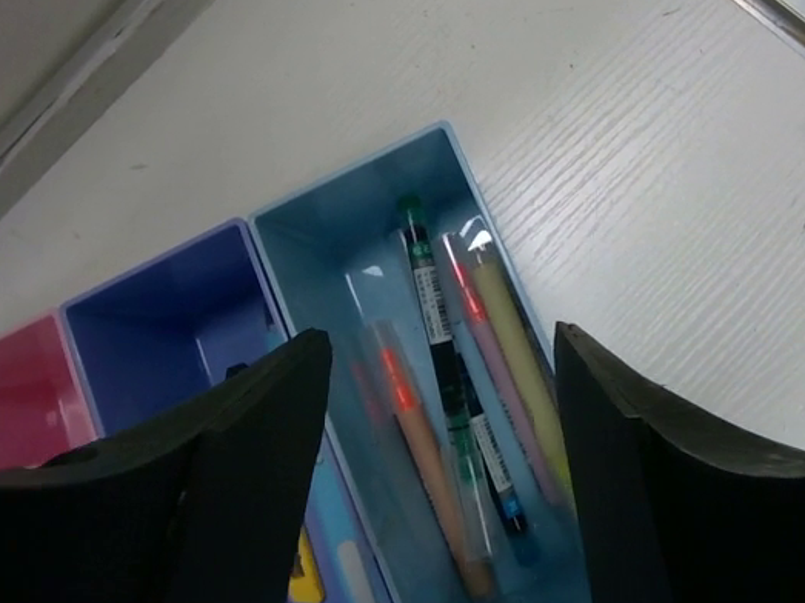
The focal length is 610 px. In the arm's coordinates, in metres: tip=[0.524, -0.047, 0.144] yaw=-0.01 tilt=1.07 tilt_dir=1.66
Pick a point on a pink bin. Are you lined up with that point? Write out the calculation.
Pink bin: pixel (26, 409)
Spot straight below the gripper: (495, 353)
Offset right in the image ≈ -0.202 m
Offset up in the image ≈ -0.020 m
Image right, in the arm's axes = (cos(yaw), sin(yaw)) = (cos(-0.01), sin(-0.01)) = (1.000, -0.010)
Image up, in the arm's axes = (-sin(yaw), cos(yaw)) = (0.010, 1.000)
Move = offset right × image right + offset up × image up = -0.202 × (1.000, -0.010) + (-0.020) × (0.010, 1.000) = (-0.202, -0.018) m
New position = tip + move = (0.524, -0.047) + (-0.202, -0.018) = (0.322, -0.065) m
Length of the move = √((-0.202)² + (-0.018)²) = 0.203 m
Lined up (within 0.02 m)? 0.203 ≥ 0.02, so no
